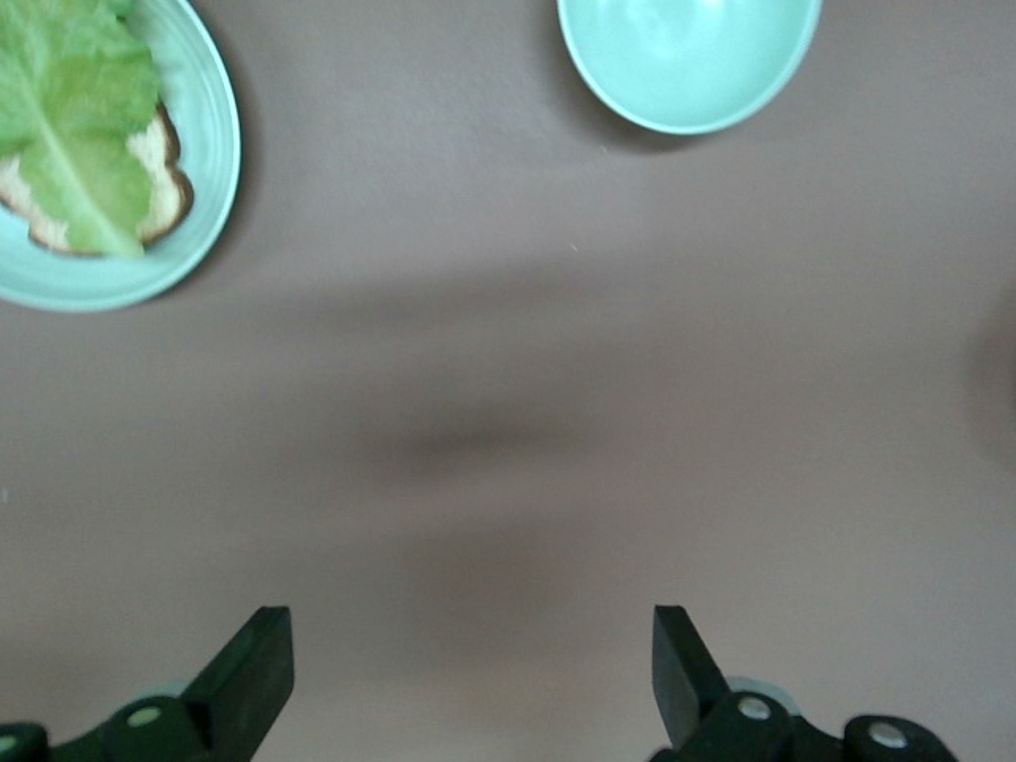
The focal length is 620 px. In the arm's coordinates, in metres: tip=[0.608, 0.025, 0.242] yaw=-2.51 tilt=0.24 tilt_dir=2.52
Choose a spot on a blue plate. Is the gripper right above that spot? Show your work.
Blue plate: pixel (40, 278)
Spot straight below the gripper: (466, 363)
Gap right in the image ≈ -0.243 m
Gap up in the image ≈ 0.065 m
Image right, in the arm's axes = (cos(yaw), sin(yaw)) = (cos(-2.51), sin(-2.51)) = (-0.807, -0.590)
Image up, in the arm's axes = (-sin(yaw), cos(yaw)) = (0.590, -0.807)
Move = gap right × image right + gap up × image up = -0.243 × (-0.807, -0.590) + 0.065 × (0.590, -0.807) = (0.234, 0.091) m
Target = tip + move = (0.608, 0.025) + (0.234, 0.091) = (0.842, 0.116) m
Length of the move = √(0.234² + 0.091²) = 0.251 m
Lined up (within 0.02 m)? 0.251 ≥ 0.02, so no
